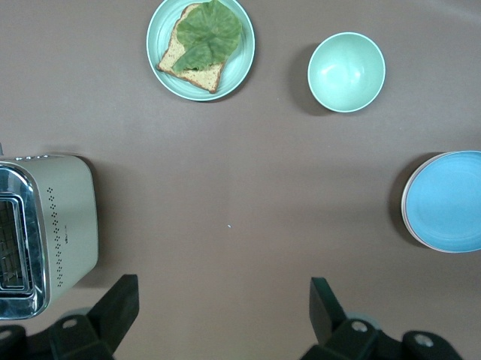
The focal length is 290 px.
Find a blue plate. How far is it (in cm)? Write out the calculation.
Location: (441, 196)
Endpoints: (441, 154), (441, 250)
Size in the image = 250 - 154 = 96 px
Physical size ~ 19.2 cm
Depth = focal length * physical size / size in the image = 290 * 19.2 / 96 = 58.0 cm
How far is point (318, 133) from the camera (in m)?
0.574
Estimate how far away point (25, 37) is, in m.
0.554
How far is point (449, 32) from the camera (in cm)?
54.1
